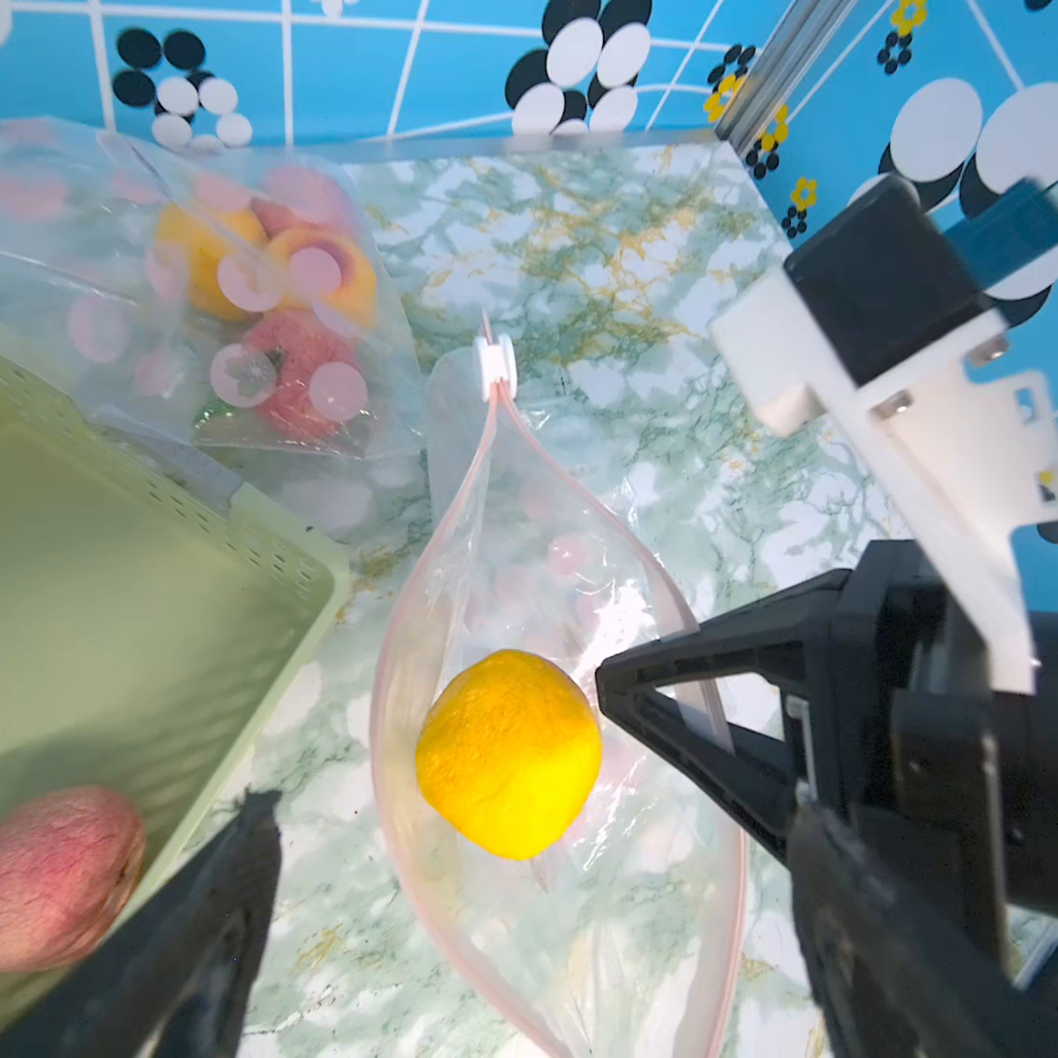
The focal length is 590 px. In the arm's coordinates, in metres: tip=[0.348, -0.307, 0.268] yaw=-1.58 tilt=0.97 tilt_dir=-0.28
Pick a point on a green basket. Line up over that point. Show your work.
Green basket: at (18, 550)
Where the gripper would land: (349, 812)
Error right in the picture ~ -0.175 m
Error up in the picture ~ 0.111 m
Picture right, in the arm's axes = (cos(yaw), sin(yaw)) = (cos(-1.58), sin(-1.58)) = (-0.009, -1.000)
Picture up, in the arm's axes = (-sin(yaw), cos(yaw)) = (1.000, -0.009)
Move = error right * picture right + error up * picture up = -0.175 * (-0.009, -1.000) + 0.111 * (1.000, -0.009) = (0.113, 0.174) m
Target = tip + move = (0.348, -0.307) + (0.113, 0.174) = (0.461, -0.133) m
Length of the move = sqrt(0.113**2 + 0.174**2) = 0.207 m
Lined up to begin with (within 0.02 m)? 0.207 >= 0.02, so no
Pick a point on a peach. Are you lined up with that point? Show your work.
Peach: at (507, 756)
Where the gripper would land: (349, 812)
Error right in the picture ~ 0.028 m
Error up in the picture ~ 0.016 m
Picture right, in the arm's axes = (cos(yaw), sin(yaw)) = (cos(-1.58), sin(-1.58)) = (-0.009, -1.000)
Picture up, in the arm's axes = (-sin(yaw), cos(yaw)) = (1.000, -0.009)
Move = error right * picture right + error up * picture up = 0.028 * (-0.009, -1.000) + 0.016 * (1.000, -0.009) = (0.016, -0.028) m
Target = tip + move = (0.348, -0.307) + (0.016, -0.028) = (0.364, -0.335) m
Length of the move = sqrt(0.016**2 + (-0.028)**2) = 0.032 m
Lined up (within 0.02 m)? 0.032 >= 0.02, so no
